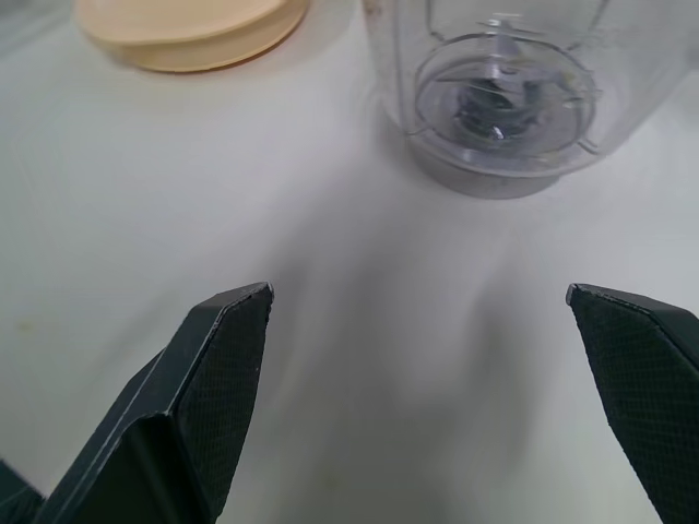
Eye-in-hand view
<question>depth from camera for the spot at pixel (x=504, y=417)
[centimetres] Answer in JSON.</question>
<answer>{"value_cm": 12.6}</answer>
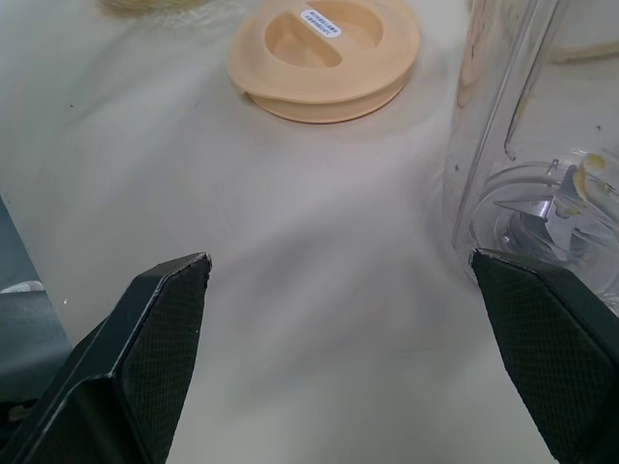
<question>depth from camera for the spot at pixel (x=408, y=86)
[centimetres] Answer in JSON.</question>
<answer>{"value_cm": 25.5}</answer>
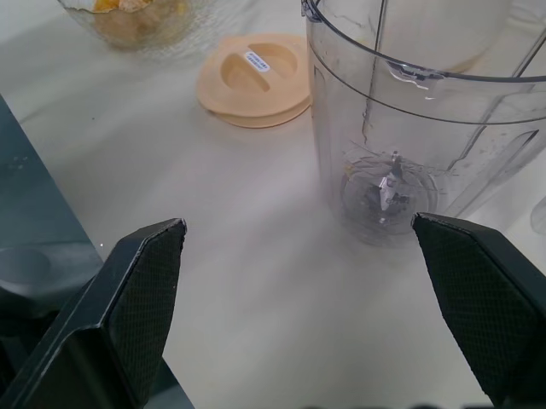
<question>depth from camera for the spot at pixel (x=97, y=135)
[centimetres] Answer in JSON.</question>
<answer>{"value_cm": 35.4}</answer>
